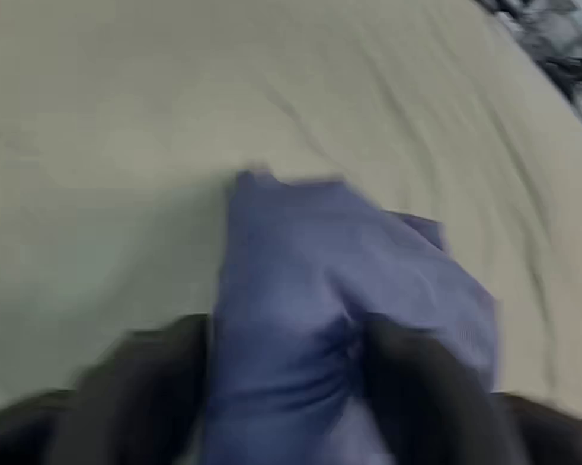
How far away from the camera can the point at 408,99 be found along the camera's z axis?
0.964ft

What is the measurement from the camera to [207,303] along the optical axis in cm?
15.7

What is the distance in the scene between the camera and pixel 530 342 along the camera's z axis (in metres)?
0.256

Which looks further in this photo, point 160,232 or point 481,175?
point 481,175

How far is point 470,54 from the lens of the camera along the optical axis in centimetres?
43.6

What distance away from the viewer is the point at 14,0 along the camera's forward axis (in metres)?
0.148

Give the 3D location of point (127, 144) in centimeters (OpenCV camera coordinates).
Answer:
(-8.9, -4.5, 16.4)

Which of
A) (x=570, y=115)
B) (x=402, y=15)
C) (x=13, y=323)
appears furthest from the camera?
(x=570, y=115)

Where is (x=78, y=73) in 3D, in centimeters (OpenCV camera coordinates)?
(-13.1, -9.1, 16.1)

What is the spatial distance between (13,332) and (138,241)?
0.249 ft

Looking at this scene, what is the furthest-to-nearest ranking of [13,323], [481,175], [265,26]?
[481,175]
[265,26]
[13,323]

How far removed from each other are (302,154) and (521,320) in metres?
0.251

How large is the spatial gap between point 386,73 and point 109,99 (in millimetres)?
253

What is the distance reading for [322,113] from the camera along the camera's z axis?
23.6 centimetres

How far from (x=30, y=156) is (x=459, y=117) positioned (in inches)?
15.17

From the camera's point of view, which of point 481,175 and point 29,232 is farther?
point 481,175

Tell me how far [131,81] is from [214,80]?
5.6cm

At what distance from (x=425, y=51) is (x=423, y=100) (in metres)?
0.110

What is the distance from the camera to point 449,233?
0.252m

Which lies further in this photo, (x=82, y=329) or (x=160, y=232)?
(x=160, y=232)

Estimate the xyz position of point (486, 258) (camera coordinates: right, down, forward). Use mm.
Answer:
(169, 29, 263)

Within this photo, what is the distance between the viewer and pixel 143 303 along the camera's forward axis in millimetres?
144

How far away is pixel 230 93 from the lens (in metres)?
0.206
